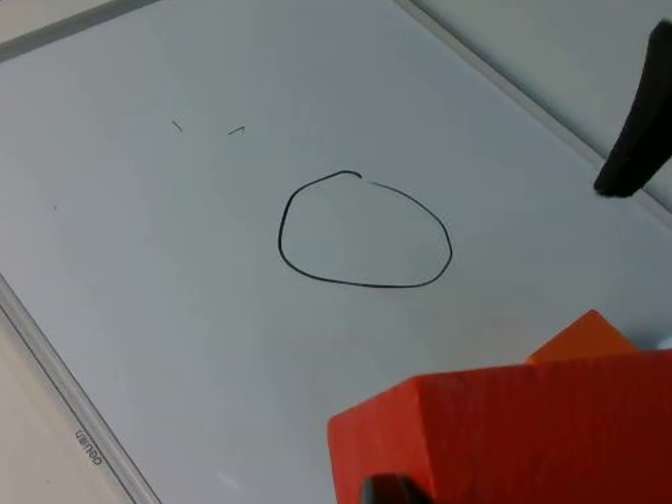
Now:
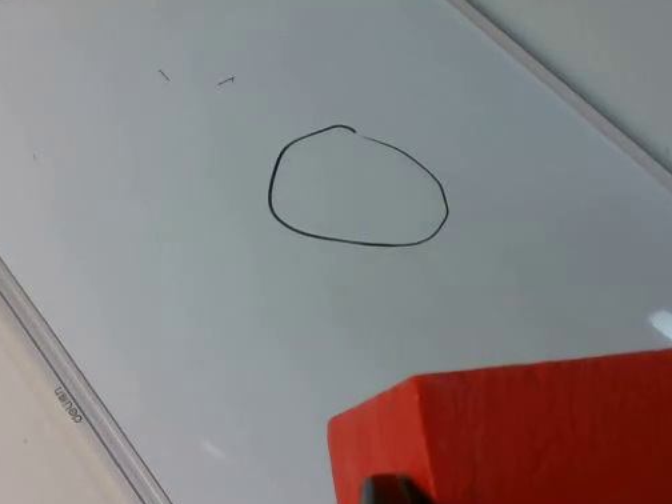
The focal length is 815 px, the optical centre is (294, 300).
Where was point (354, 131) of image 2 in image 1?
[360, 176]
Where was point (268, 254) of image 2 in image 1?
[278, 296]
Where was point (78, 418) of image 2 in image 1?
[93, 458]
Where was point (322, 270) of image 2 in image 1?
[329, 311]
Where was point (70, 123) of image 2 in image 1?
[86, 172]
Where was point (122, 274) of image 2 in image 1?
[136, 317]
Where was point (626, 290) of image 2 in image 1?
[627, 329]
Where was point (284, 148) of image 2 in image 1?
[294, 193]
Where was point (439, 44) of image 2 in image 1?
[442, 91]
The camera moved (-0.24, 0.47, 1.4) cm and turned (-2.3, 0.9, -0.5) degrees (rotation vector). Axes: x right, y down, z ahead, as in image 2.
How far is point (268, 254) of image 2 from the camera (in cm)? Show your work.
In image 1: (278, 296)
Lens distortion: small
Corrected for the turn = (278, 296) rotated by (2.3, -0.9, 0.5) degrees = (265, 263)
Shift in y = 263 - 254 = 9 px, too small to triangulate
Depth ≈ 45.9 cm
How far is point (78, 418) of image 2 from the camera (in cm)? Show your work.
In image 1: (93, 458)
Lens distortion: small
Corrected for the turn = (93, 458) rotated by (2.3, -0.9, 0.5) degrees = (80, 423)
Shift in y = 423 - 418 = 5 px, too small to triangulate
Depth ≈ 39.9 cm
